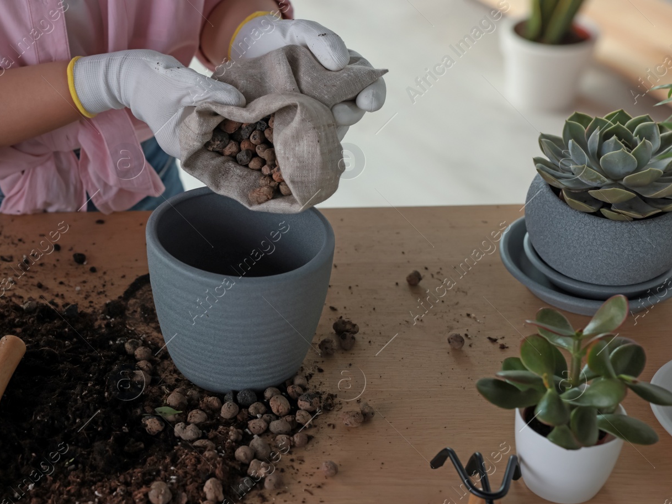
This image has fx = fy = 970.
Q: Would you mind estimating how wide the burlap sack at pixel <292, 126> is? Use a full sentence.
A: Side to side, the width of the burlap sack at pixel <292, 126> is about 16.2 cm.
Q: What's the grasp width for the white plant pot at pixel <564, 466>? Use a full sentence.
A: The real width of the white plant pot at pixel <564, 466> is roughly 8.4 cm.
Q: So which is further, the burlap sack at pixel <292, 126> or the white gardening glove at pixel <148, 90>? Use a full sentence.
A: In terms of distance to the camera, between the burlap sack at pixel <292, 126> and the white gardening glove at pixel <148, 90> the larger belongs to the white gardening glove.
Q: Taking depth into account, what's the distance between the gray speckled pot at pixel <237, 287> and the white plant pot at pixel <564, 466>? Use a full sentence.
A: The vector from the gray speckled pot at pixel <237, 287> to the white plant pot at pixel <564, 466> has a length of 27.0 cm.
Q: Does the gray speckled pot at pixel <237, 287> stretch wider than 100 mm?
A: Yes
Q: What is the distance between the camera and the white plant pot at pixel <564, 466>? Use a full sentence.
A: Measured from the camera, the white plant pot at pixel <564, 466> is 70.1 cm away.
